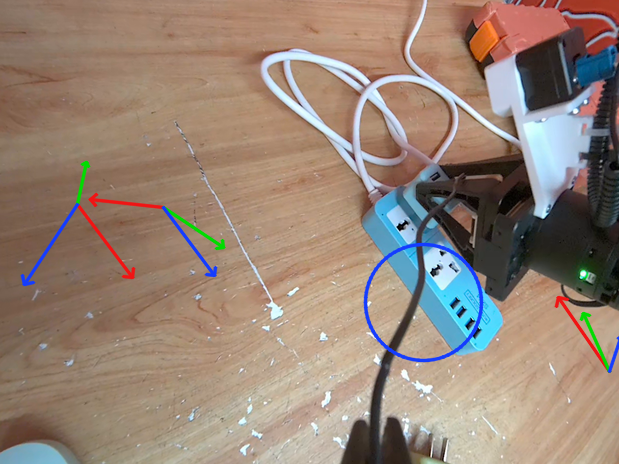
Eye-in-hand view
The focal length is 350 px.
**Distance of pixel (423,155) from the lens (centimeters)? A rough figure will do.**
37 centimetres

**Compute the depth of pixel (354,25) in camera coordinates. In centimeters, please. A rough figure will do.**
44 centimetres

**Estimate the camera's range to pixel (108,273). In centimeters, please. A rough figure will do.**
28 centimetres

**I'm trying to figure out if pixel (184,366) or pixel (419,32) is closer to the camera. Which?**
pixel (184,366)

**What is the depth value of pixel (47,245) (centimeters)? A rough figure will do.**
27 centimetres

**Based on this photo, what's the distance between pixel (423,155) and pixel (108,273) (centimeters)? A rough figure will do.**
30 centimetres

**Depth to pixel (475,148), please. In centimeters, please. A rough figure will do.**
42 centimetres

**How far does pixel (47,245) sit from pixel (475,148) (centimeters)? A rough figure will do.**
43 centimetres

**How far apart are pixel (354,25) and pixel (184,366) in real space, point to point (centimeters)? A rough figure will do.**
40 centimetres

